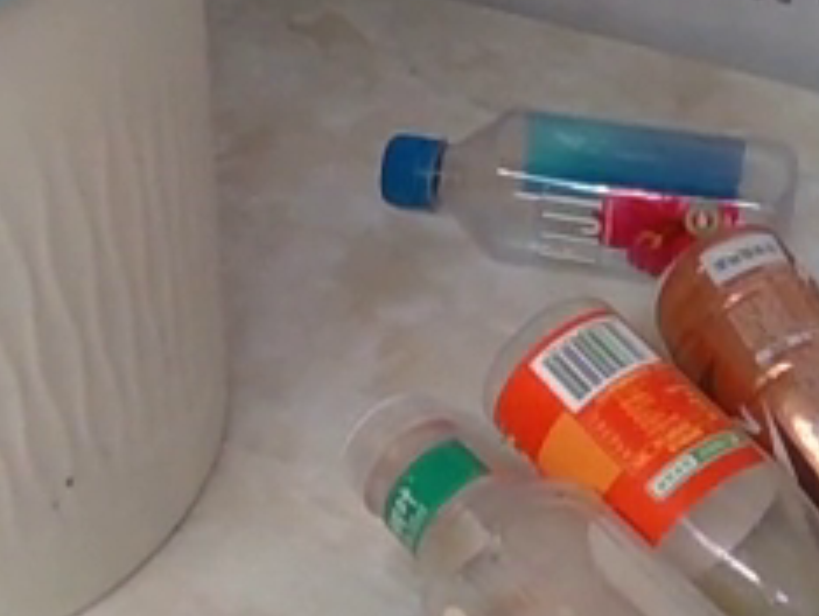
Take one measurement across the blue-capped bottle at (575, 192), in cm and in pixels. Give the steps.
Real span ≈ 16.1 cm
Opposite edges: (381, 168), (784, 218)
Span in pixels = √((784 − 381)² + (218 − 168)²) = 406 px
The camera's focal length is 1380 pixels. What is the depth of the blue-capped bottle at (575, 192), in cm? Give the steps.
Distance = focal length × real span ÷ span in pixels = 1380 × 16.1 ÷ 406 = 54.7 cm
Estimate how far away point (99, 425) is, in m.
0.411
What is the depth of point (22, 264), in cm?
34.9
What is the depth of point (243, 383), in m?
0.534
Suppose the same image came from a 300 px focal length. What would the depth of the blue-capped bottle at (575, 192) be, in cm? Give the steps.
Distance = focal length × real span ÷ span in pixels = 300 × 16.1 ÷ 406 = 11.9 cm
